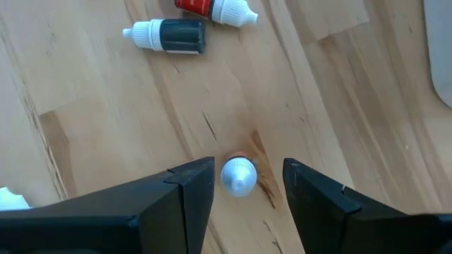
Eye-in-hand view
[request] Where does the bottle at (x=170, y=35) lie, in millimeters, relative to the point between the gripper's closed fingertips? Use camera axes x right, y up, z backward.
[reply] (-43, 68, -14)
